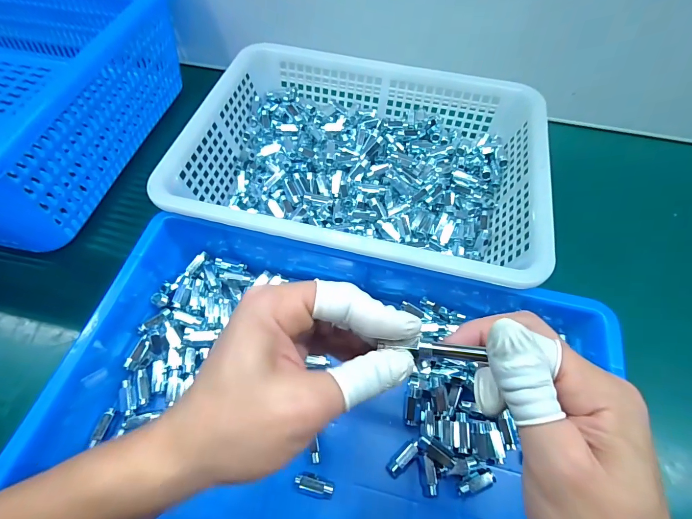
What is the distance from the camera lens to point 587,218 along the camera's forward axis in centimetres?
90.5

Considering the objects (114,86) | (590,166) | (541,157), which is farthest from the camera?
(590,166)

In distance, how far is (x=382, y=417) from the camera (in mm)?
269

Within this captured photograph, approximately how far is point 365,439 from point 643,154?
881 millimetres

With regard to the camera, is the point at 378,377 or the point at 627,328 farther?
the point at 627,328

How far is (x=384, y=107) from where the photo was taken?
38.8 centimetres

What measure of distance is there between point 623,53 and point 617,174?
25.6cm

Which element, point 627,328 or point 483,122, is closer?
point 483,122

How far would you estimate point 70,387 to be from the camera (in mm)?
232

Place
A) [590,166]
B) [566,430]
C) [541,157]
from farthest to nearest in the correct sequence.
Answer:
[590,166]
[541,157]
[566,430]

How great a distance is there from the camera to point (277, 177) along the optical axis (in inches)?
13.25

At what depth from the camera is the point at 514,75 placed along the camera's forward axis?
885 millimetres

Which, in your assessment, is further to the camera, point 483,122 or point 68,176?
point 483,122

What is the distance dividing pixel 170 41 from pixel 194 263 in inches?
11.26

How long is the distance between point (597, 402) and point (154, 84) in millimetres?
481

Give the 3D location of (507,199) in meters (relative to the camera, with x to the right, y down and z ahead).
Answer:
(0.152, -0.056, 0.326)

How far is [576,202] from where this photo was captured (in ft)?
3.006

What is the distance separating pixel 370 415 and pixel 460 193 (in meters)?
0.225

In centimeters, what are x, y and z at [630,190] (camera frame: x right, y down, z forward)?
(66.3, -16.1, 80.9)

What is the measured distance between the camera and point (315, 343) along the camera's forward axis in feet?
0.654

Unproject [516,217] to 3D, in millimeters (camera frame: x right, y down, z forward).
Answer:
(148, -37, 300)

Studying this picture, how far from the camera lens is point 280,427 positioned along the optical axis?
0.137 metres

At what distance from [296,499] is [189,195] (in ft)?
0.844
